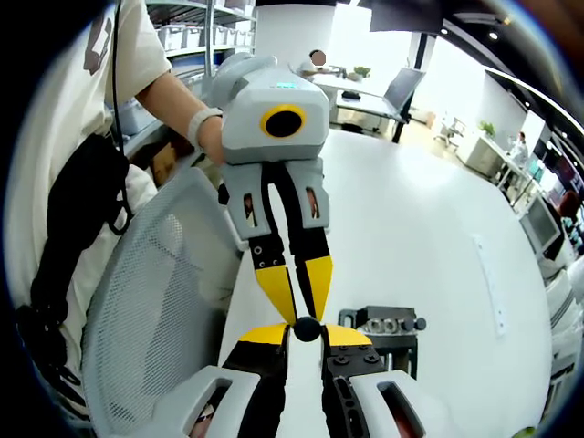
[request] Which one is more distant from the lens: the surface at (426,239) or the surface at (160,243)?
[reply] the surface at (426,239)
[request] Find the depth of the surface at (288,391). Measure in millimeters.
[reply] 195 millimeters
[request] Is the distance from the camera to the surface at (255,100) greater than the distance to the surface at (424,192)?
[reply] nope
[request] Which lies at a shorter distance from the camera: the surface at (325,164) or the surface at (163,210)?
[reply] the surface at (163,210)
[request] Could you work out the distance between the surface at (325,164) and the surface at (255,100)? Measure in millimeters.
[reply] 439 millimeters
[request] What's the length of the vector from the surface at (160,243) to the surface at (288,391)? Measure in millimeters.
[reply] 264 millimeters
